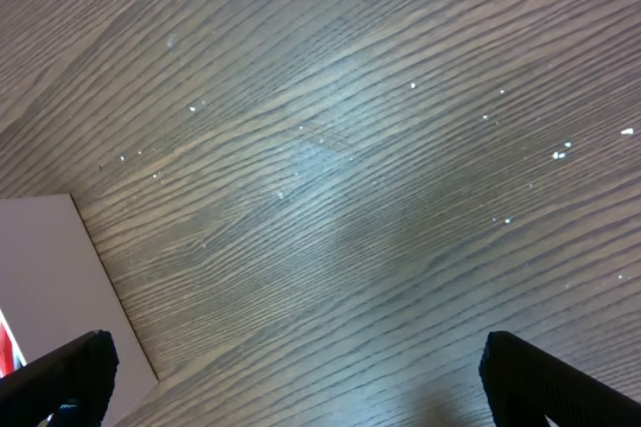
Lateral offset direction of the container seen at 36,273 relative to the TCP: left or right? The container seen at 36,273 is positioned to the gripper's left.
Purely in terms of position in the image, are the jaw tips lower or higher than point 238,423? In the image, the jaw tips appear higher than point 238,423.
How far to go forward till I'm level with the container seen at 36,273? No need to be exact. The fingertips would come level with the container seen at 36,273 after a forward move of 16 cm.
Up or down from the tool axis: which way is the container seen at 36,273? For pointing at the container seen at 36,273, the required vertical shift in the tool frame is down.
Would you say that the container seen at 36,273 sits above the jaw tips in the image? Yes.
